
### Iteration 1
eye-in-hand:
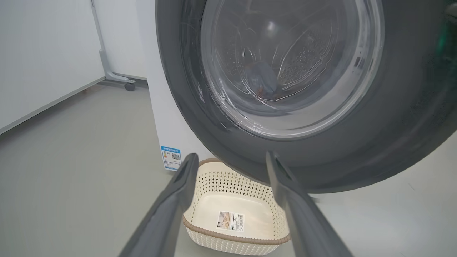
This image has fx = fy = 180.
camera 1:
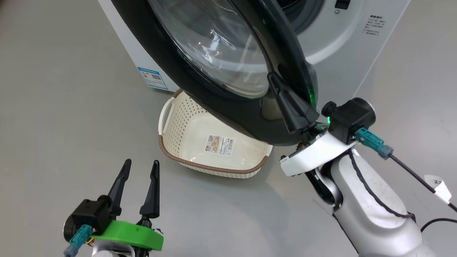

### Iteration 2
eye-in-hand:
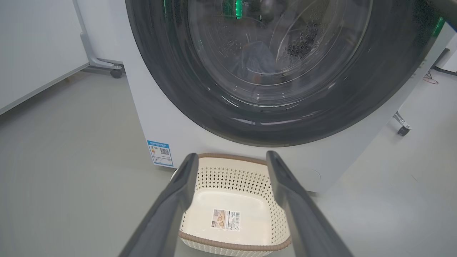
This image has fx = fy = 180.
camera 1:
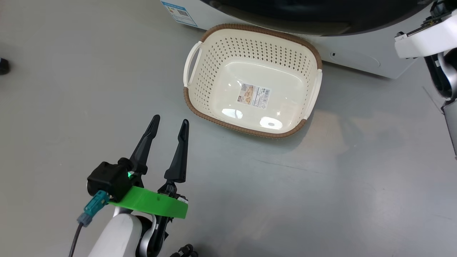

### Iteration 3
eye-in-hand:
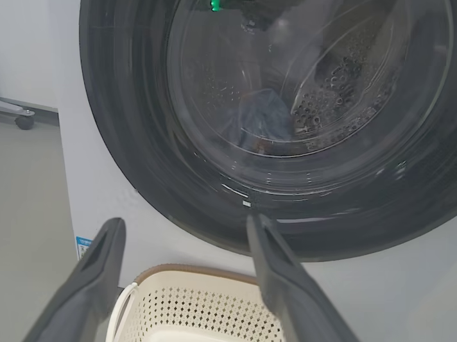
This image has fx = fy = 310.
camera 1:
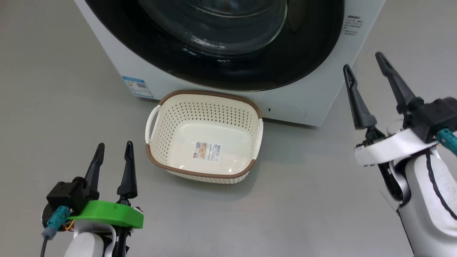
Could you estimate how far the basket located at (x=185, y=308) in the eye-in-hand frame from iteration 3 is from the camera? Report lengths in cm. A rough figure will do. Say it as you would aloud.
Fifty-four centimetres.
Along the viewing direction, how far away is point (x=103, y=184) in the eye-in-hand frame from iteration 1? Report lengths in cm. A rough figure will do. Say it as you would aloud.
Fifty centimetres.
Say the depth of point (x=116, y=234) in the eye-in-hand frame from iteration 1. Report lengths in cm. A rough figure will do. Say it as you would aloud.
Forty-two centimetres.
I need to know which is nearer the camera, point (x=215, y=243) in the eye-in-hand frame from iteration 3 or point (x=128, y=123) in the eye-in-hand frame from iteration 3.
Point (x=128, y=123) in the eye-in-hand frame from iteration 3.
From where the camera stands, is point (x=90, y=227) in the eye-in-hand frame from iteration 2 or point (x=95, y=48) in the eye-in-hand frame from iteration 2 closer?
Point (x=90, y=227) in the eye-in-hand frame from iteration 2.
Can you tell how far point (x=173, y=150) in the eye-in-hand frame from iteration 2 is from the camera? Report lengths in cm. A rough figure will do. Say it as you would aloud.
Fifty centimetres.
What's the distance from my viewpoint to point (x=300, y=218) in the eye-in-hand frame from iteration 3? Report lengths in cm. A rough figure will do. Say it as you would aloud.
Forty-four centimetres.
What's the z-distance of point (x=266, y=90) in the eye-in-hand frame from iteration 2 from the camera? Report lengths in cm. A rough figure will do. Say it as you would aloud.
Thirty-eight centimetres.
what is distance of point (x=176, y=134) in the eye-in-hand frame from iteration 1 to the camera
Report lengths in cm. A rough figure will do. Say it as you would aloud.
Fifty-two centimetres.
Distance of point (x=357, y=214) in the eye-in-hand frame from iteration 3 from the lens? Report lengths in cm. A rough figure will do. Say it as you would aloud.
Forty-two centimetres.
